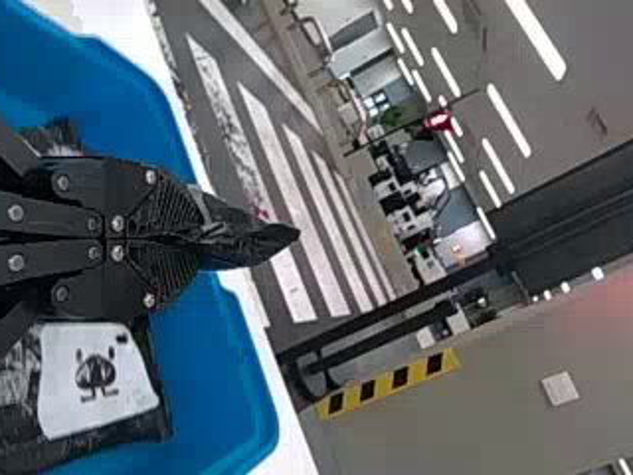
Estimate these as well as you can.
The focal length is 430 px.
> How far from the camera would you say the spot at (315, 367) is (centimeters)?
Approximately 237.6 centimeters.
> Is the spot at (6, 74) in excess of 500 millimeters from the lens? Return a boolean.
false
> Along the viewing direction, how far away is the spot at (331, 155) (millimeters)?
Somewhere near 6827 millimeters.
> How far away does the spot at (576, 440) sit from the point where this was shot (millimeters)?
Around 1875 millimeters.
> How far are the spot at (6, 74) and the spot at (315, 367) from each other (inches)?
88.1 inches
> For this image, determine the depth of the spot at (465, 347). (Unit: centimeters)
Estimated at 209.0 centimeters.
